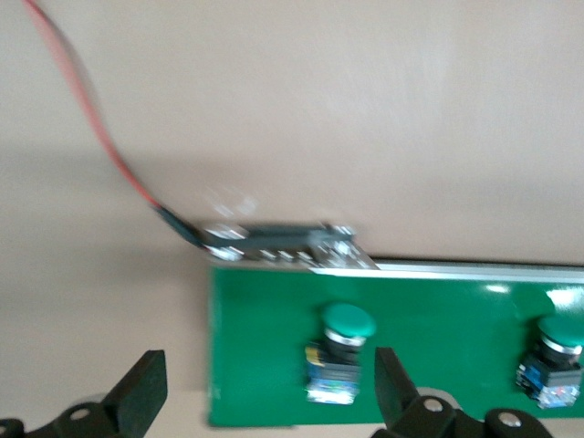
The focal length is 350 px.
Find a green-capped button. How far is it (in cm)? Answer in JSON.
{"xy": [348, 319], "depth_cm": 28.5}
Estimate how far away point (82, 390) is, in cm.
35.9
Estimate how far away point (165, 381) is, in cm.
15.0
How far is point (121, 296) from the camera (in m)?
0.338
